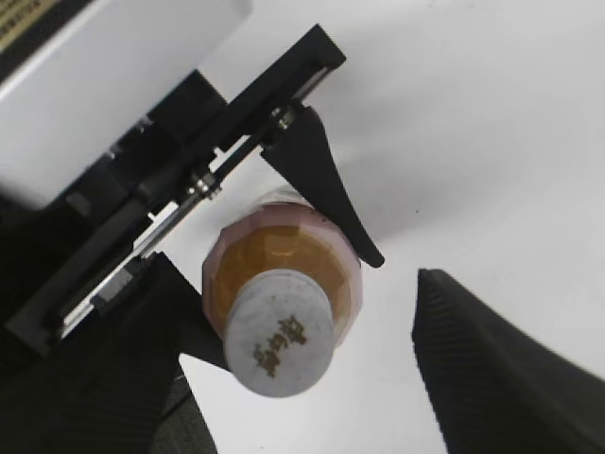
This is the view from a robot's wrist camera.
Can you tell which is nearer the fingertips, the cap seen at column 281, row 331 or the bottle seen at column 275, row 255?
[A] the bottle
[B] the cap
[B]
